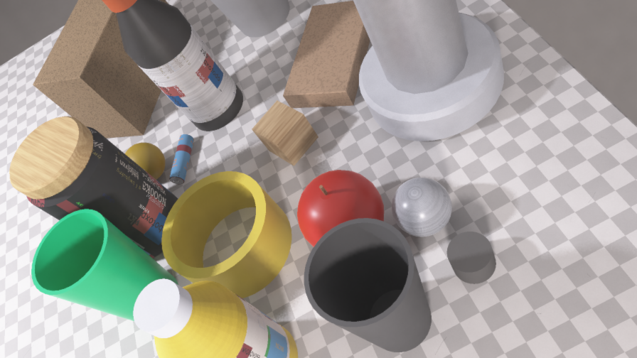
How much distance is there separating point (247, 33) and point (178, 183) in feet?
0.616

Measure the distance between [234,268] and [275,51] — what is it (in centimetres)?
26.8

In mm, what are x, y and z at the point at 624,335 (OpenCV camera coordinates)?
(182, 93, 328)

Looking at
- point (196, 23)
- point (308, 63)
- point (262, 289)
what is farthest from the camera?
point (196, 23)

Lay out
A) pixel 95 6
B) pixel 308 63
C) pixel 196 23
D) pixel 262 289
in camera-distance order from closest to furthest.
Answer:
1. pixel 262 289
2. pixel 308 63
3. pixel 95 6
4. pixel 196 23

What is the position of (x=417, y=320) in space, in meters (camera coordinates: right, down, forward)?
(0.060, 0.086, 0.336)

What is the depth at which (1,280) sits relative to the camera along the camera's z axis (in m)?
0.560

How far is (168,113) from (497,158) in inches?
13.79

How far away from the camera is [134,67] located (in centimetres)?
58.2

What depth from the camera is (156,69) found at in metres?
0.481

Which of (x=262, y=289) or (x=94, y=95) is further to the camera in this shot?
(x=94, y=95)

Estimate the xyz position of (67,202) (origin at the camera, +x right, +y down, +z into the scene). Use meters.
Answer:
(-0.185, 0.017, 0.408)

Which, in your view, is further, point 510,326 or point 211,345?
point 510,326

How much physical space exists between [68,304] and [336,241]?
306 millimetres

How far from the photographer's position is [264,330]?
0.357 meters

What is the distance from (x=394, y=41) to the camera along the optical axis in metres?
0.389

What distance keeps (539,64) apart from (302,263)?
250mm

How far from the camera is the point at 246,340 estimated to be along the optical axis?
33.5cm

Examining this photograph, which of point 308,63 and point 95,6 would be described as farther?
point 95,6

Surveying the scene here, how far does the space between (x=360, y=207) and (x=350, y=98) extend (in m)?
0.143

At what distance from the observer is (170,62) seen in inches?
18.79

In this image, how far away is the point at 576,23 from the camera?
63.75 inches

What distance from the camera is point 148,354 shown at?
17.61 inches
